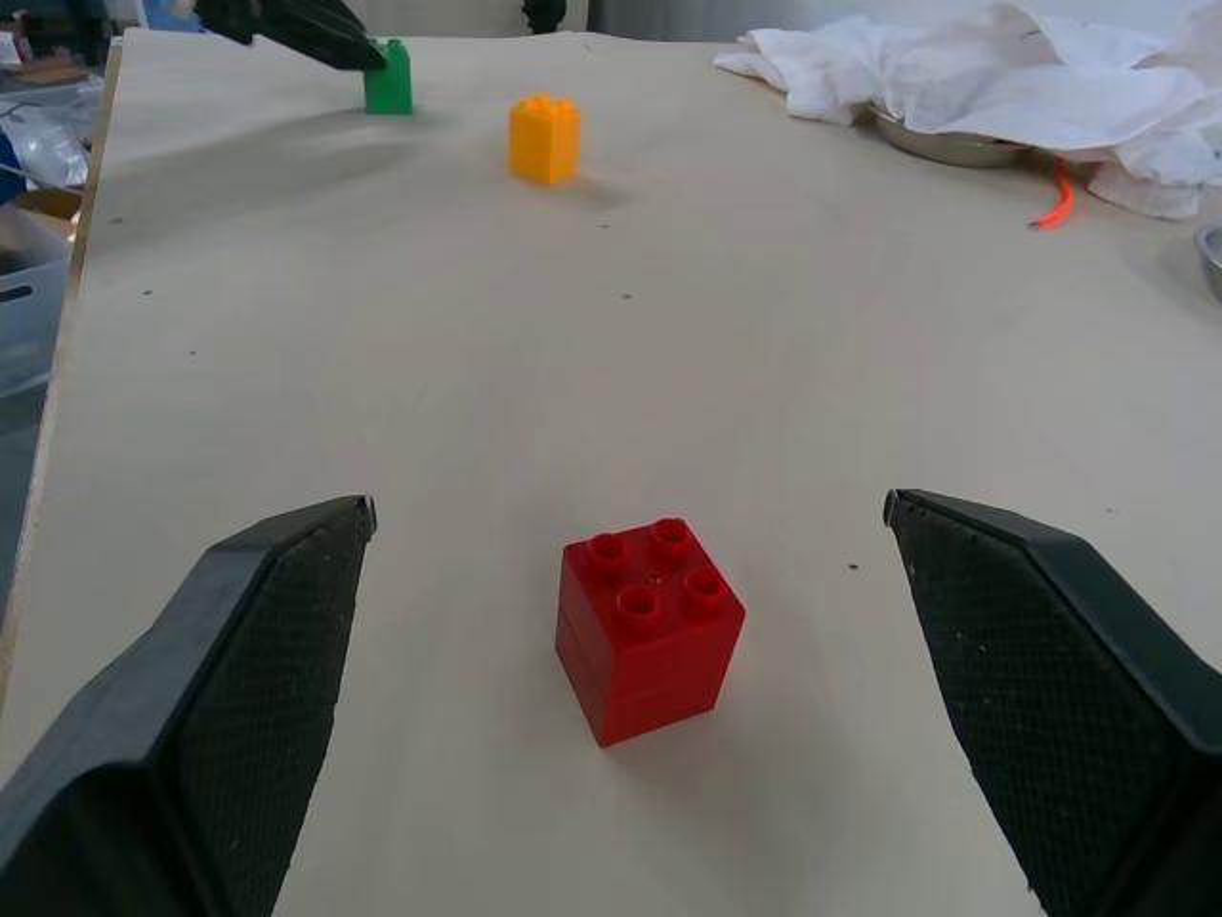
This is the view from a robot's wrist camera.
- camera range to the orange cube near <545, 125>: 0.42 m.
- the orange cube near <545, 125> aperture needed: 0.04 m.
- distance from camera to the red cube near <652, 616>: 0.15 m.
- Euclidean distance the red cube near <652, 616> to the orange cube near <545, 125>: 0.35 m.
